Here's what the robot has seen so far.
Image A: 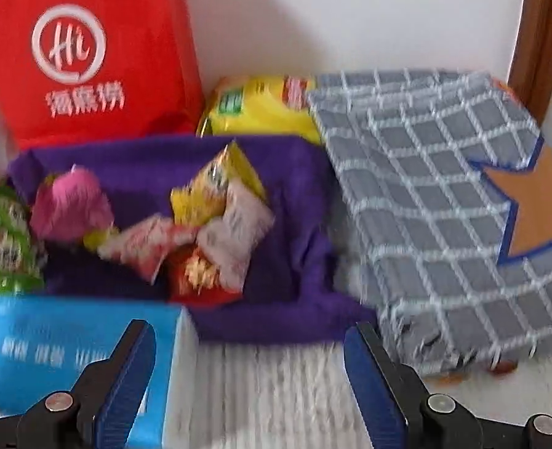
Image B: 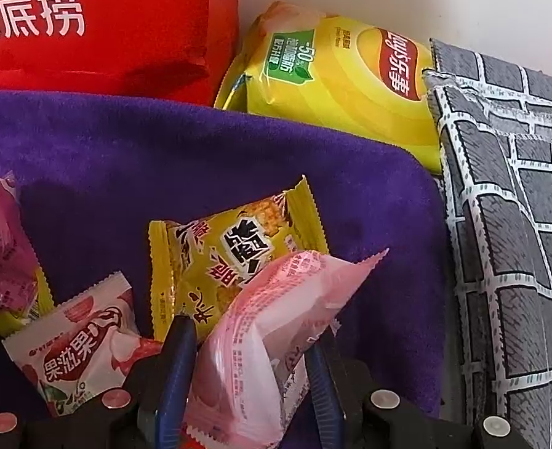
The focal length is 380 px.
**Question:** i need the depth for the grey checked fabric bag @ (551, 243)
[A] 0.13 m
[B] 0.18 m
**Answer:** [B] 0.18 m

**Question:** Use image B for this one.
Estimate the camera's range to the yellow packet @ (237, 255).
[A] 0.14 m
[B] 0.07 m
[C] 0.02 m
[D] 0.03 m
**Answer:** [A] 0.14 m

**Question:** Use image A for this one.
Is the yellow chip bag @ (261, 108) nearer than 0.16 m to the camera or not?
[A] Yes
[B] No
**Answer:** [B] No

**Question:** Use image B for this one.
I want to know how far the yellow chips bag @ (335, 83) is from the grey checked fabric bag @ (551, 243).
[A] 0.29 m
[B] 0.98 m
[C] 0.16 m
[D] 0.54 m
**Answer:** [C] 0.16 m

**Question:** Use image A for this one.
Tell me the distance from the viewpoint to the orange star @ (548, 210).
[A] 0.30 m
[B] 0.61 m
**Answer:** [A] 0.30 m

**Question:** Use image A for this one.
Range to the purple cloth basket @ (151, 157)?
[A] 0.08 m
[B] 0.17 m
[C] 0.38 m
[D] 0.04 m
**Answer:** [C] 0.38 m

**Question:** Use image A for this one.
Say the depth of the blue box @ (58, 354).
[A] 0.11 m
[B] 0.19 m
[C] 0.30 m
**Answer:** [B] 0.19 m

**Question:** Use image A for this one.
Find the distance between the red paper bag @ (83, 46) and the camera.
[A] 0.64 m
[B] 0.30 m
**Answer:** [B] 0.30 m

